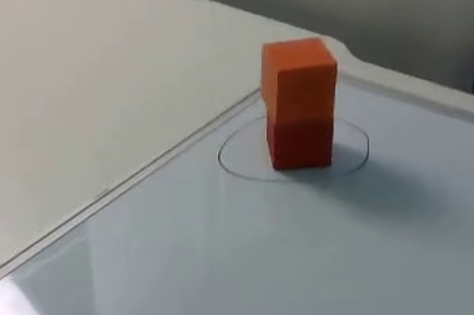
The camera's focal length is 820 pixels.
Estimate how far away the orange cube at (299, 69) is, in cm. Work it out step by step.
Physical size: about 6.5 cm
Opposite edges: (299, 41), (299, 121)
Size in pixels = 121 - 41 = 80 px
Distance from the camera = focal length * physical size / size in pixels = 820 * 6.5 / 80 = 66.6 cm
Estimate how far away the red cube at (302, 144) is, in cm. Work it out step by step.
Physical size: about 5.3 cm
Opposite edges: (269, 144), (331, 144)
Size in pixels = 331 - 269 = 62 px
Distance from the camera = focal length * physical size / size in pixels = 820 * 5.3 / 62 = 70.1 cm
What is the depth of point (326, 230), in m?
0.646
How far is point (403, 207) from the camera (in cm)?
66.6
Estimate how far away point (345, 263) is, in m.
0.617
